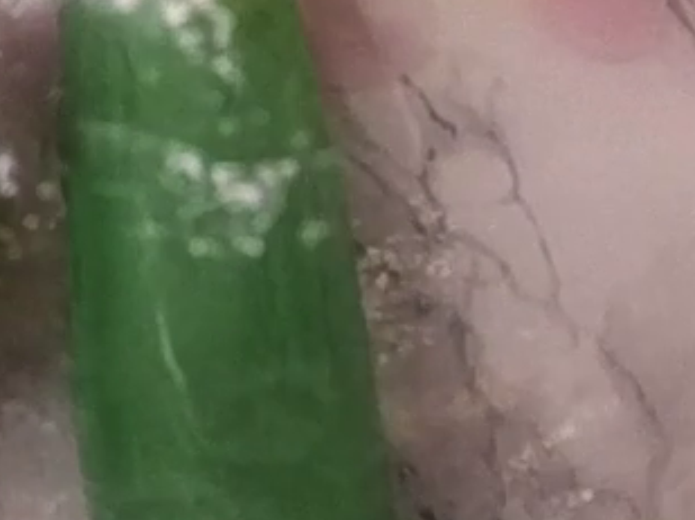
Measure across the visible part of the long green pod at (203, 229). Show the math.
Physical size ≈ 3.7 cm
Endpoints: (72, 250), (345, 207)
Size in pixels = √((345 - 72)² + (250 - 207)²) = 276 px
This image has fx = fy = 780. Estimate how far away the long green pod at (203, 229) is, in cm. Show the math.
Depth = focal length × physical size / size in pixels = 780 × 3.7 / 276 = 10.5 cm
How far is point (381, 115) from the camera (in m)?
0.11
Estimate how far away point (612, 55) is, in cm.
10.6
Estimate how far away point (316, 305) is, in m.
0.10
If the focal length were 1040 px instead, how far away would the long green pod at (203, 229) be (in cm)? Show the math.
Depth = focal length × physical size / size in pixels = 1040 × 3.7 / 276 = 13.9 cm
